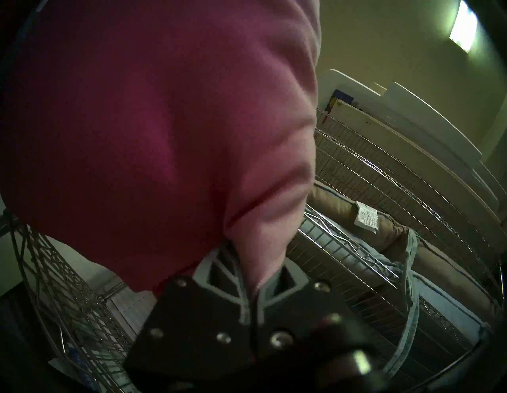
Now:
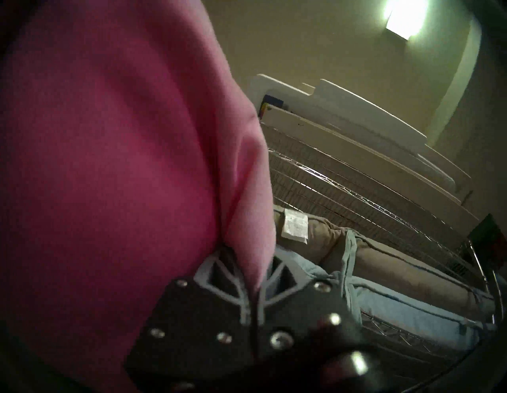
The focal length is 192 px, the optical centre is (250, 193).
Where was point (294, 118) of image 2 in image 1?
[364, 116]
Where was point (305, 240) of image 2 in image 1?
[374, 230]
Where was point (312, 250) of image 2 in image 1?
[377, 240]
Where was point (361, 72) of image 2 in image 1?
[425, 76]
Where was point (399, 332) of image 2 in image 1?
[441, 317]
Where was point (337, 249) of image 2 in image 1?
[399, 244]
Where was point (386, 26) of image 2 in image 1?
[449, 36]
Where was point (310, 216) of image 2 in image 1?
[378, 211]
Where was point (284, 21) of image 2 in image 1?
[351, 16]
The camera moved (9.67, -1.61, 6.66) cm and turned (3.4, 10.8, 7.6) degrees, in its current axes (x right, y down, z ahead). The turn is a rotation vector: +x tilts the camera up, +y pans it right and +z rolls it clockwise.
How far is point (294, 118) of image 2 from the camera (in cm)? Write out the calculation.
Same point in image 1: (364, 116)
Lens distortion: too large to triangulate
Depth by eye ≈ 76.0 cm
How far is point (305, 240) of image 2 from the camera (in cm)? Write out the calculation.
Same point in image 1: (374, 230)
Lens distortion: too large to triangulate
Depth by eye ≈ 36.7 cm
